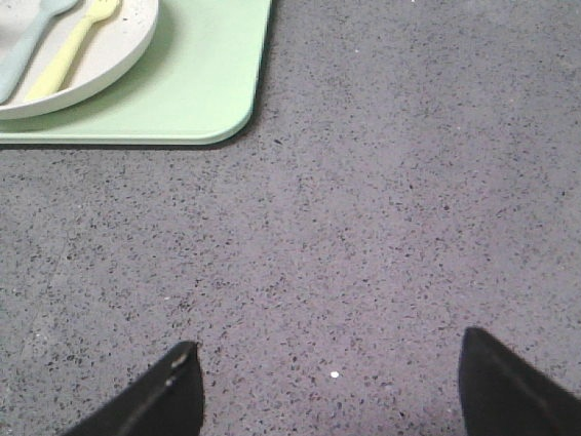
The approach depth from the fingertips to the speckled cream-pink plate near (x=114, y=46) is about thirty-five centimetres.
The side of the gripper that the speckled cream-pink plate near (x=114, y=46) is on is the left.
To reach the yellow fork near (x=71, y=46), the hand has to go left.
The tray near (x=196, y=92) lies to the gripper's left.
The forward distance from the fingertips along the gripper's pointing direction to the yellow fork near (x=71, y=46) is thirty-four centimetres.
Seen from the camera, the tray near (x=196, y=92) lies at a depth of thirty-eight centimetres.
